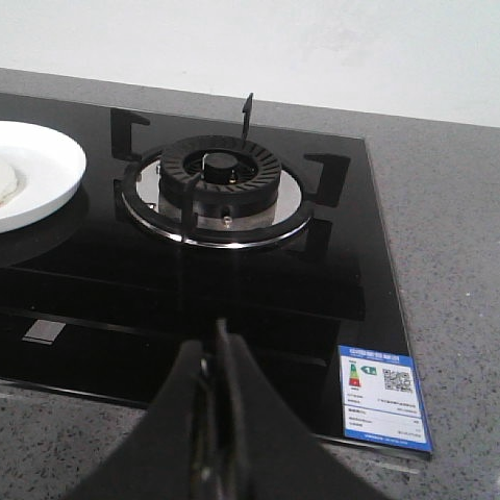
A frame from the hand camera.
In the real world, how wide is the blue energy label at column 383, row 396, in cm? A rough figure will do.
around 5cm
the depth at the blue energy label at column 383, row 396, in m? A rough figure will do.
around 0.30m
